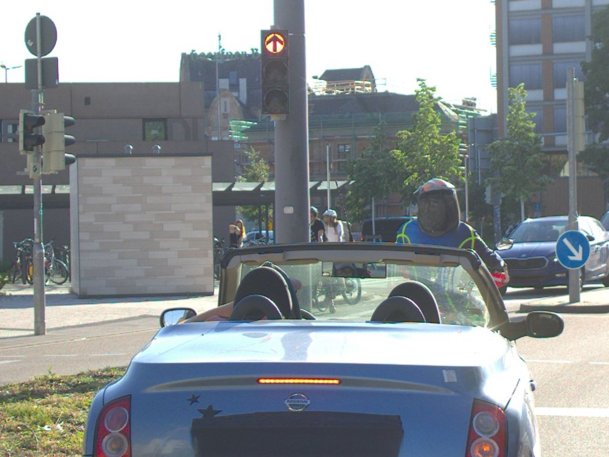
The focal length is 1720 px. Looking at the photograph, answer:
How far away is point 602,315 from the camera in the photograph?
81.4 ft

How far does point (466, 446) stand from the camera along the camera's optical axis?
5777mm

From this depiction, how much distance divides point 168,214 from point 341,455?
2903cm

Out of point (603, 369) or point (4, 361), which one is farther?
point (4, 361)

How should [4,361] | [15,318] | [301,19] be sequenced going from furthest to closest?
[15,318] → [4,361] → [301,19]

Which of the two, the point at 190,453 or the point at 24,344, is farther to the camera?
the point at 24,344

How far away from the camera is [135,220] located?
34.7m

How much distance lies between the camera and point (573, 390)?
15.1m

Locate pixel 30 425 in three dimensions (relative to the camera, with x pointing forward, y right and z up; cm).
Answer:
(1136, -180, -129)

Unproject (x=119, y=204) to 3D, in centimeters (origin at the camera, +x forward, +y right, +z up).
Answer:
(3461, -371, 48)

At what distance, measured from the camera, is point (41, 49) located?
81.8 feet

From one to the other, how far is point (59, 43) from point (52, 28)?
0.85ft

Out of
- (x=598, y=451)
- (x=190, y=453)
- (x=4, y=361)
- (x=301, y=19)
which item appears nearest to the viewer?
(x=190, y=453)

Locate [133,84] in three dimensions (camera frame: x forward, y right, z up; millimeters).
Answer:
(72416, -7182, 6017)

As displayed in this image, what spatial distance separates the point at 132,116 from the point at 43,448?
205ft

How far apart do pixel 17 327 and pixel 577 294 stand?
911cm

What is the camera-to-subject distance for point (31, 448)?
34.1 feet

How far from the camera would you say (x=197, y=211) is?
34876mm

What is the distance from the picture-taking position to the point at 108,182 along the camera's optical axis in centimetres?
3458

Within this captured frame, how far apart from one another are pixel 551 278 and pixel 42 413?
69.8 feet

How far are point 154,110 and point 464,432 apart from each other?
67.4m

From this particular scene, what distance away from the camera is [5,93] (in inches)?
2817

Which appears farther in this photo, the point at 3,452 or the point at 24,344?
the point at 24,344
